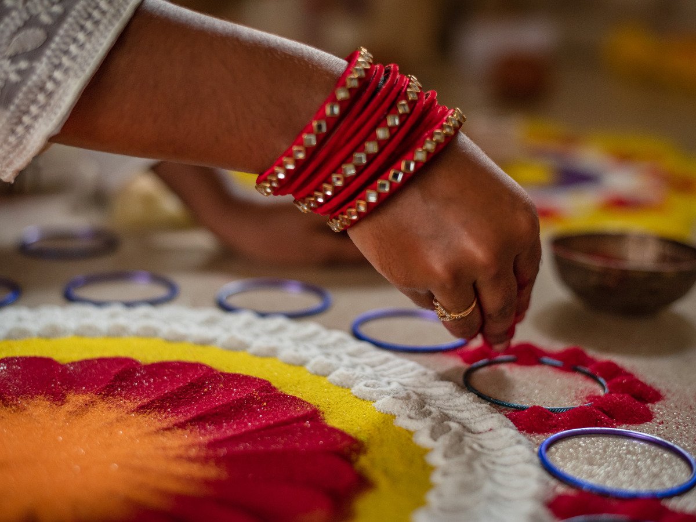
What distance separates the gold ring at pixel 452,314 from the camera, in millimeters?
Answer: ~477 millimeters.
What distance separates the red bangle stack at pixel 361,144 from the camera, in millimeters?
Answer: ~439 millimeters.
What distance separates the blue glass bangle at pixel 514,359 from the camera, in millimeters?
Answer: ~540 millimeters.
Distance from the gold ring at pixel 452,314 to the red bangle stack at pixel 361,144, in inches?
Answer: ~3.5 inches.
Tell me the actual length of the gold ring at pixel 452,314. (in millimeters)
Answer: ~18 millimeters.
